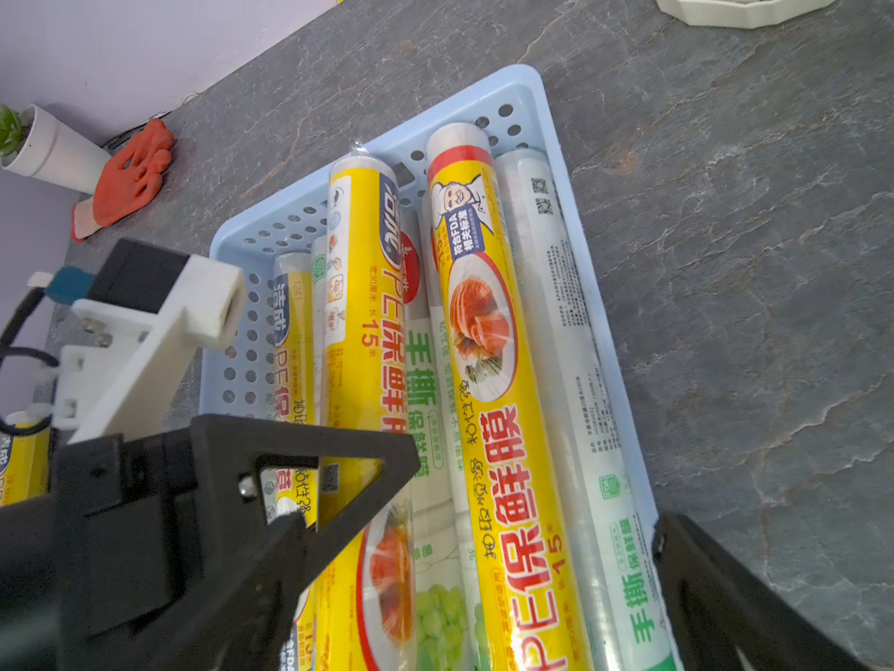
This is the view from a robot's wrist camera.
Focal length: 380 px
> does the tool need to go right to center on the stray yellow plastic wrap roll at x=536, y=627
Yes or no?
yes
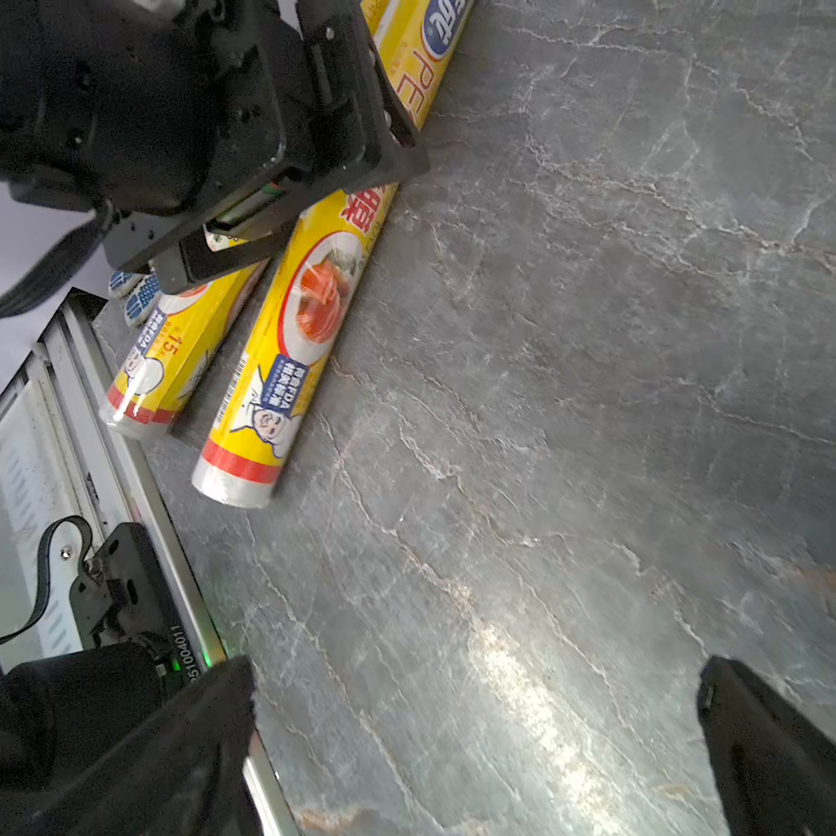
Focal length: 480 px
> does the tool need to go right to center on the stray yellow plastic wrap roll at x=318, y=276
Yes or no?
no
